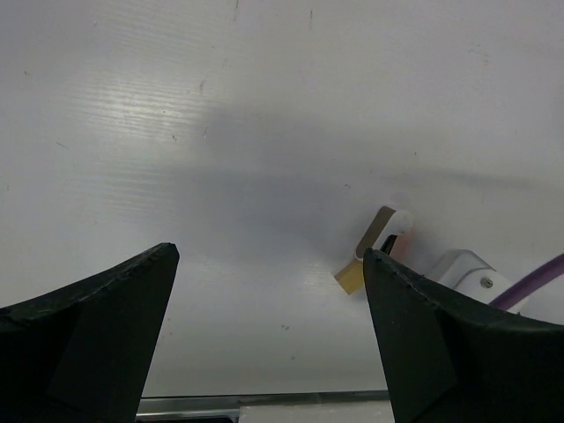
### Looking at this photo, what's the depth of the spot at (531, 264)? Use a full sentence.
The distance from the camera to the spot at (531, 264) is 16.3in.

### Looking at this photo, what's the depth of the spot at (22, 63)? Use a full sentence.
The distance from the camera to the spot at (22, 63) is 10.4in.

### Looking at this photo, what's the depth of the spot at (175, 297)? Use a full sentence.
The distance from the camera to the spot at (175, 297) is 13.1in.

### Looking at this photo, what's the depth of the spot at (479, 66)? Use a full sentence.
The distance from the camera to the spot at (479, 66) is 13.4in.

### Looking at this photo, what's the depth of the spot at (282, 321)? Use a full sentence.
The distance from the camera to the spot at (282, 321) is 14.3in.

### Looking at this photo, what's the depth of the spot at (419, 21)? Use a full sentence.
The distance from the camera to the spot at (419, 21) is 12.5in.

